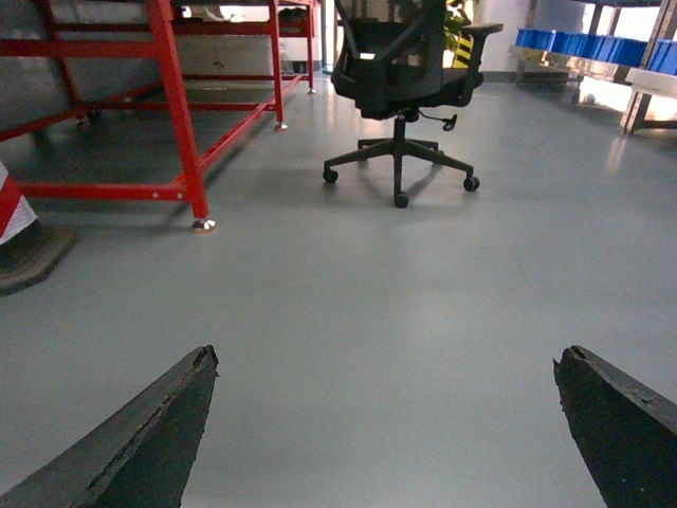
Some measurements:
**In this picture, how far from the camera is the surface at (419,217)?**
Looks like 1.54 m.

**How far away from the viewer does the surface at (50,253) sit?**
The depth is 1.24 m.

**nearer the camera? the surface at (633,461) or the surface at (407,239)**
the surface at (633,461)

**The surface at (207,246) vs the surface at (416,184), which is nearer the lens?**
It's the surface at (207,246).

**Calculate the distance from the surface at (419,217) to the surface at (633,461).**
Straight line: 1.49 m.

